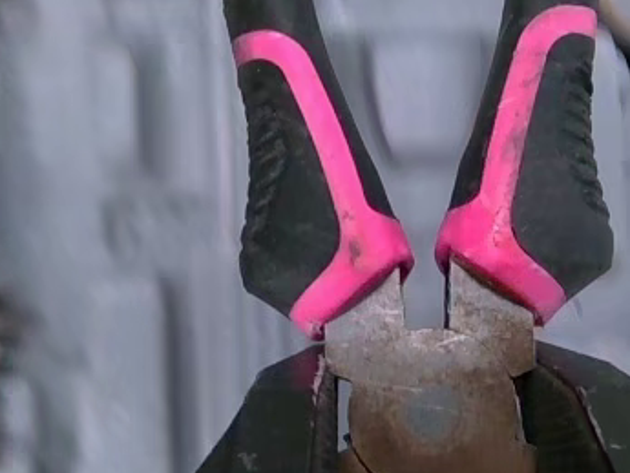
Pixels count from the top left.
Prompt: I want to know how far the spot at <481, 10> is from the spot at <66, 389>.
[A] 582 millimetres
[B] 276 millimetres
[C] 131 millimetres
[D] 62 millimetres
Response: C

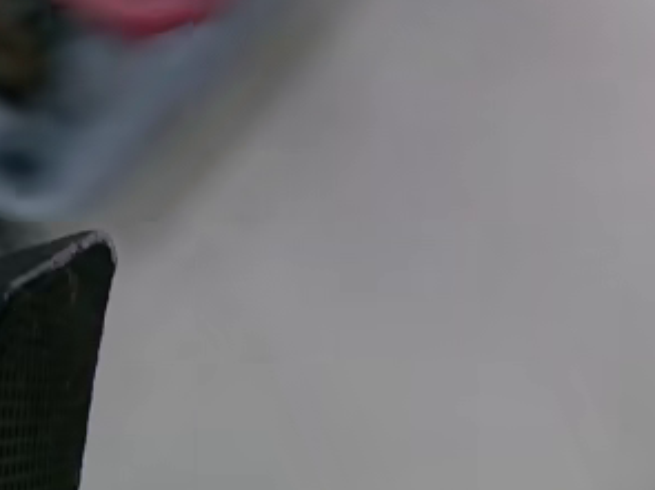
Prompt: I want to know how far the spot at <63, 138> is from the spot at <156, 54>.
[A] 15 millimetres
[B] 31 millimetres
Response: B

